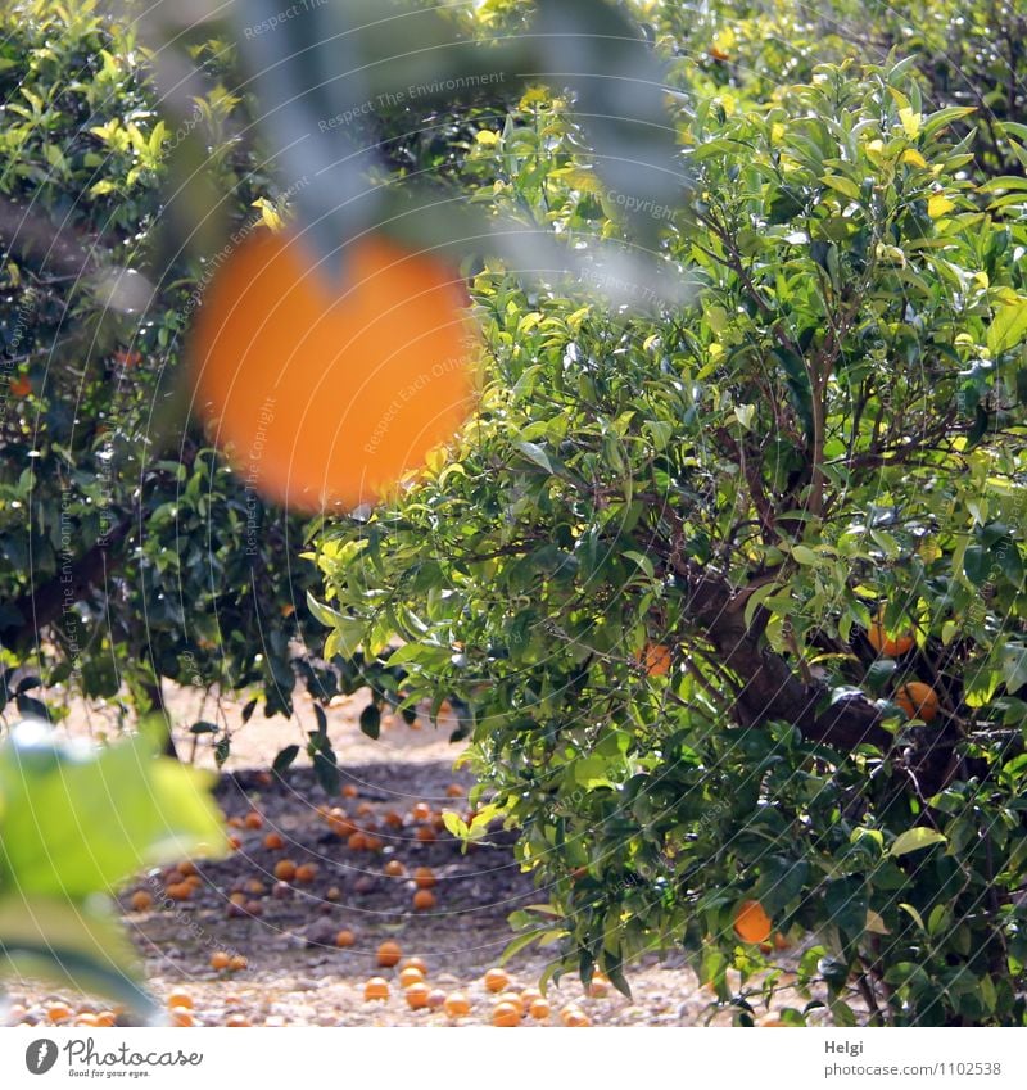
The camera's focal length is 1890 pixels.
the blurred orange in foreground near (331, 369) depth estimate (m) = 0.517
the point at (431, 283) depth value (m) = 0.511
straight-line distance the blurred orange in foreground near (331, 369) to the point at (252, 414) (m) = 0.050
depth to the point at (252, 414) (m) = 0.557
